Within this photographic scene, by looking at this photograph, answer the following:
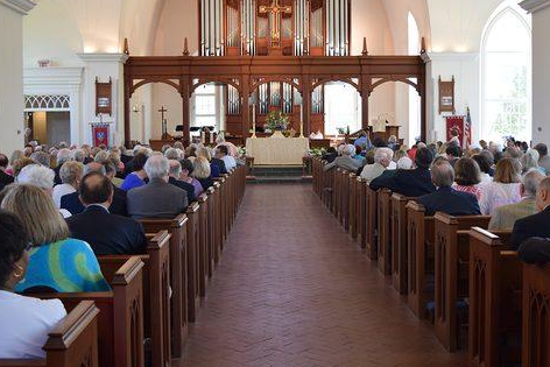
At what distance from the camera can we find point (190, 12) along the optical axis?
86.6ft

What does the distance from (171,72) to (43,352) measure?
18.8 metres

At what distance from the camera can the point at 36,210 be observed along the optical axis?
3268 mm

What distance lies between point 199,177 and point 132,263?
5534 millimetres

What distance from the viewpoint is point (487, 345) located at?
13.1ft

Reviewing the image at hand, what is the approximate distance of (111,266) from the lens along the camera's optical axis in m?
4.02

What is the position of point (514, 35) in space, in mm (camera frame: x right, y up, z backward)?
(6911, 4271, -20664)

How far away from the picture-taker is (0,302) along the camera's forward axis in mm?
2411

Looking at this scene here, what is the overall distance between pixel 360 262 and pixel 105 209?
14.0 feet

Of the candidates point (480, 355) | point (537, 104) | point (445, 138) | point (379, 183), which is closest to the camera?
point (480, 355)

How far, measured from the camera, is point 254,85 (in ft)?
68.9

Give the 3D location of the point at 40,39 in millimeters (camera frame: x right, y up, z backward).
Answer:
(-7004, 4315, -21792)

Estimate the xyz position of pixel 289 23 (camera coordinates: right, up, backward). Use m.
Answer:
(0.51, 5.55, -25.12)

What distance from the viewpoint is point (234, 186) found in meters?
12.1

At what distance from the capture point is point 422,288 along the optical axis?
5.71 metres

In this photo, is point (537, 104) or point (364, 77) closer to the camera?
point (537, 104)

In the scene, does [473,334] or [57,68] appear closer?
[473,334]

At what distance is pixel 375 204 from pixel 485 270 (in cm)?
421

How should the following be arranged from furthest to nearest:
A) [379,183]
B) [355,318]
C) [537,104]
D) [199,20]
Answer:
[199,20] → [537,104] → [379,183] → [355,318]

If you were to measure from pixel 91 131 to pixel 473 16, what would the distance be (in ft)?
36.0

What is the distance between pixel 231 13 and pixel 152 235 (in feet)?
68.3

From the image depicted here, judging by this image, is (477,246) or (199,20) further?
(199,20)

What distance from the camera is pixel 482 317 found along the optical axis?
4229 millimetres
